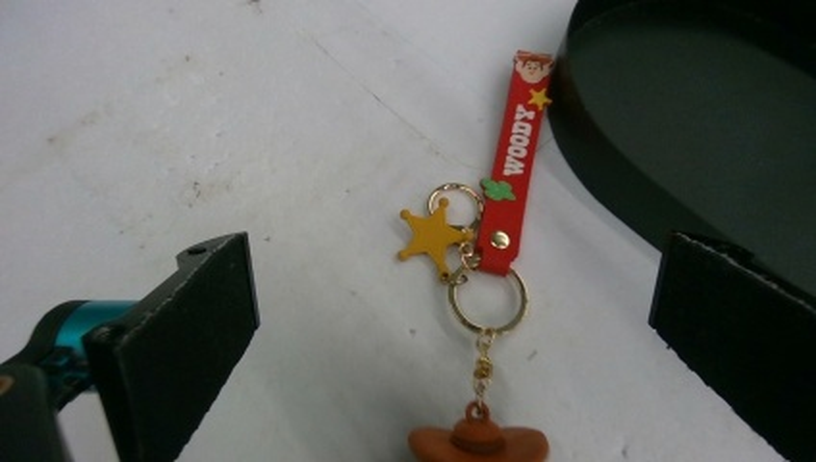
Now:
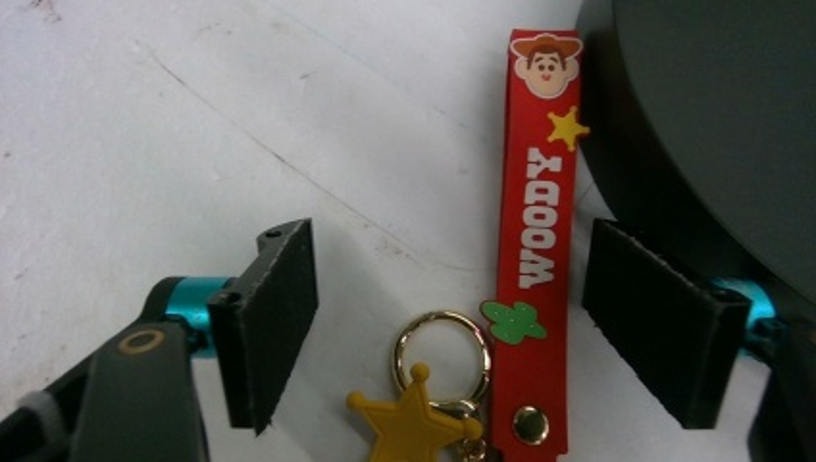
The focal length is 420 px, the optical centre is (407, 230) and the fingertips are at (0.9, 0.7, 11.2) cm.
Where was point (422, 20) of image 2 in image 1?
[467, 41]
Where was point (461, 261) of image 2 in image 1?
[472, 163]
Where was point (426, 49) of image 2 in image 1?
[467, 56]
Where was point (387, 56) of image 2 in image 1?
[445, 57]
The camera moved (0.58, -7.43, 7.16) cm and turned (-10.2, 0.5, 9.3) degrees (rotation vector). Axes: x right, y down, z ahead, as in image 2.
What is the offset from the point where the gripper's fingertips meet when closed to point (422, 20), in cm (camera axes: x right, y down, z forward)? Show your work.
Match in image 1: (467, 41)
Lens distortion: small
With the camera's turn undone = (467, 41) rotated by (10.2, -0.5, -9.3) degrees = (428, -65)
Parallax in y = -65 - 20 = -85 px
Pixels from centre = -65 - 230 = -295 px
Depth = (focal length · move down - pixels from centre · move ahead) / parallax = (420 · (-7.43) - (-295) · 7.16) / (-85) = (-3120.6 - (-2112.2)) / (-85) = -1008.4 / (-85) = 11.9 cm
Right of the camera = (x - centre x) · depth / focal length = (422 - 407) · 11.9 / 420 = 0.4 cm
Down from the camera = (y - centre y) · depth / focal length = (20 - 230) · 11.9 / 420 = -6.0 cm
Offset = (right, down, depth) - fingertips = (0.4, -6.0, 11.9) - (0.9, 0.7, 11.2) = (-0.5, -6.7, 0.7) cm
Is that point where the fingertips would close? no
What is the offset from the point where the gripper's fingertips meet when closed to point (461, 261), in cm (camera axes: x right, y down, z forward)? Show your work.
Match in image 1: (472, 163)
Lens distortion: small
With the camera's turn undone = (472, 163) rotated by (10.2, -0.5, -9.3) degrees = (453, 74)
Parallax in y = 74 - 261 = -187 px
Pixels from centre = 74 - 230 = -156 px
Depth = (focal length · move down - pixels from centre · move ahead) / parallax = (420 · (-7.43) - (-156) · 7.16) / (-187) = (-3120.6 - (-1116.96)) / (-187) = -2003.64 / (-187) = 10.7 cm
Right of the camera = (x - centre x) · depth / focal length = (461 - 407) · 10.7 / 420 = 1.4 cm
Down from the camera = (y - centre y) · depth / focal length = (261 - 230) · 10.7 / 420 = 0.8 cm
Offset = (right, down, depth) - fingertips = (1.4, 0.8, 10.7) - (0.9, 0.7, 11.2) = (0.5, 0.1, -0.5) cm
Is that point where the fingertips would close? yes
